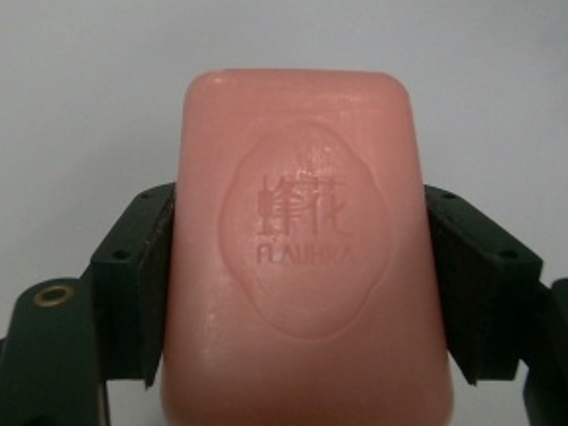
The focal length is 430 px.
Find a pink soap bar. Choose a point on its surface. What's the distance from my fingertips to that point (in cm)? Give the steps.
Where the fingertips would meet: pixel (286, 215), depth ≈ 11.2 cm
Pink soap bar: pixel (307, 332), depth ≈ 6.8 cm
Forward = object depth - fingertip depth = 6.8 - 11.2 = -4.4 cm
Right of the fingertips ≈ -0.1 cm
Down from the fingertips ≈ 1.6 cm
Total distance = sqrt(forward^2 + right^2 + down^2) = sqrt((-4.4)^2 + (-0.1)^2 + 1.6^2) = 4.7 cm
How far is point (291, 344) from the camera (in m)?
0.067
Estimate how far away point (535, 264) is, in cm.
6.4
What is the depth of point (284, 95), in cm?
7.9
